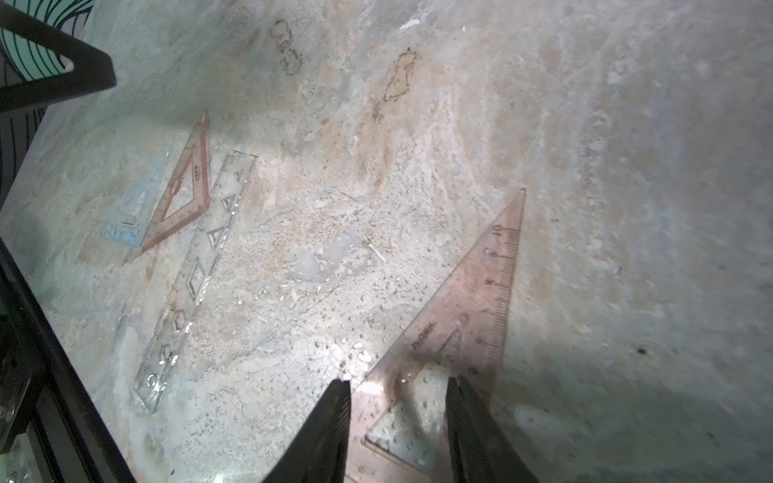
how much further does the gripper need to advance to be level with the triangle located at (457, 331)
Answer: 1.5 centimetres.
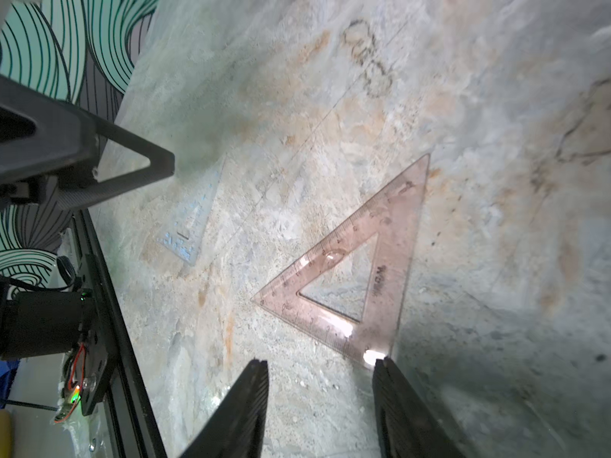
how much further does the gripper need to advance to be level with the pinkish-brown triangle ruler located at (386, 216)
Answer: 3.9 centimetres.
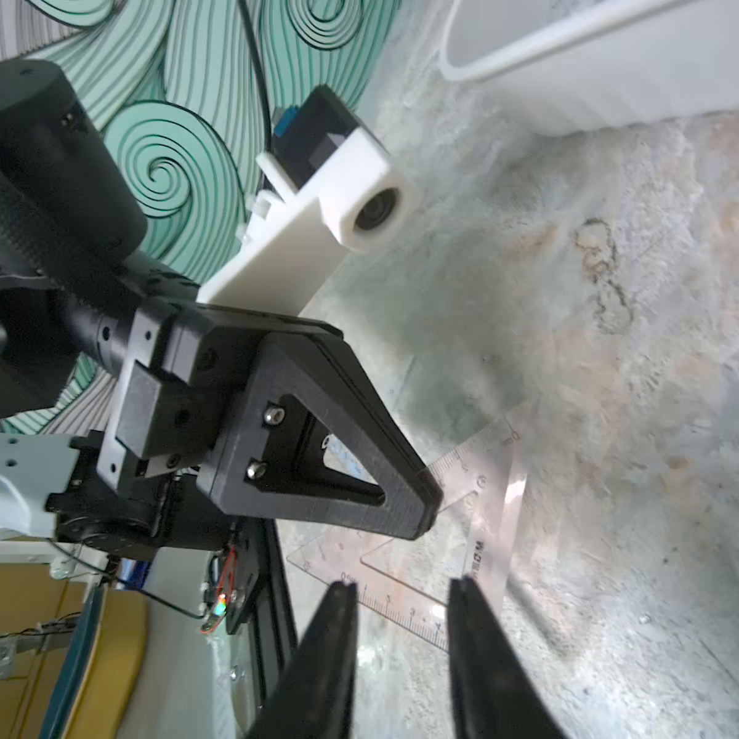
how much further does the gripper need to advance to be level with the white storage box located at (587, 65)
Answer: 10.8 centimetres.
